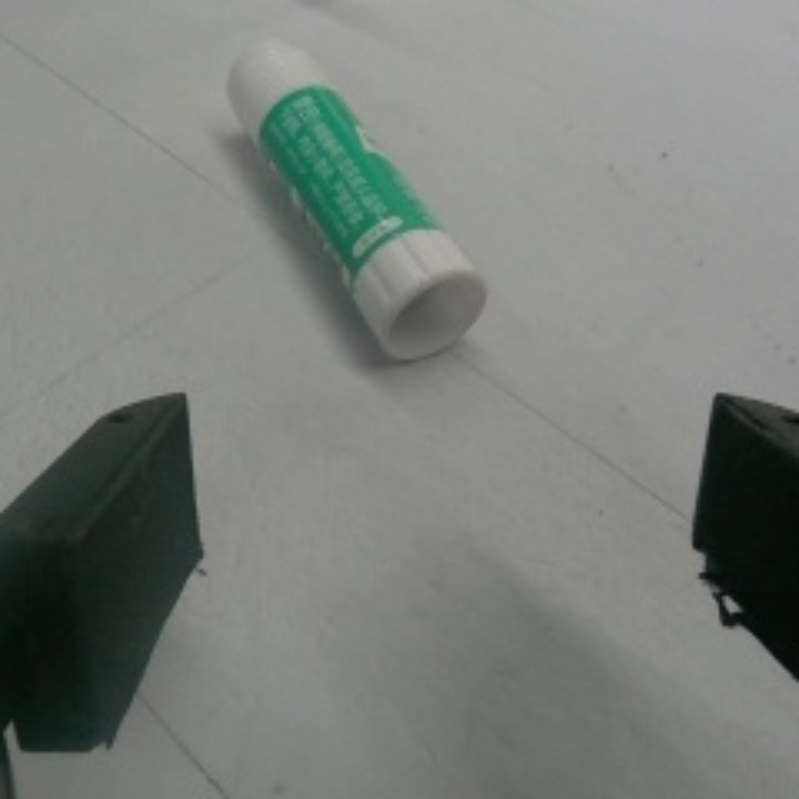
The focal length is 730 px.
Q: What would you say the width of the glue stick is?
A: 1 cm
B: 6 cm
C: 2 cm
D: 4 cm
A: C
